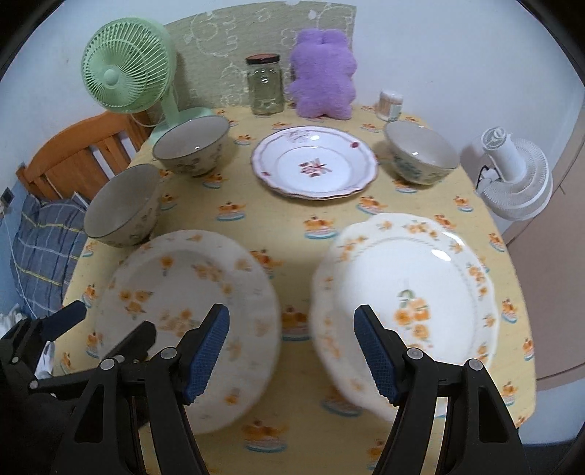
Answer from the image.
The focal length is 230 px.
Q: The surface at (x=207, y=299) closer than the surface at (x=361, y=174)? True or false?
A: True
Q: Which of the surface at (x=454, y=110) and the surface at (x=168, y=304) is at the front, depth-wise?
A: The surface at (x=168, y=304)
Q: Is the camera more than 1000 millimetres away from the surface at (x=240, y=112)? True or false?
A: False
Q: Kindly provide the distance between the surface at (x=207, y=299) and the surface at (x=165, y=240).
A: 83 millimetres
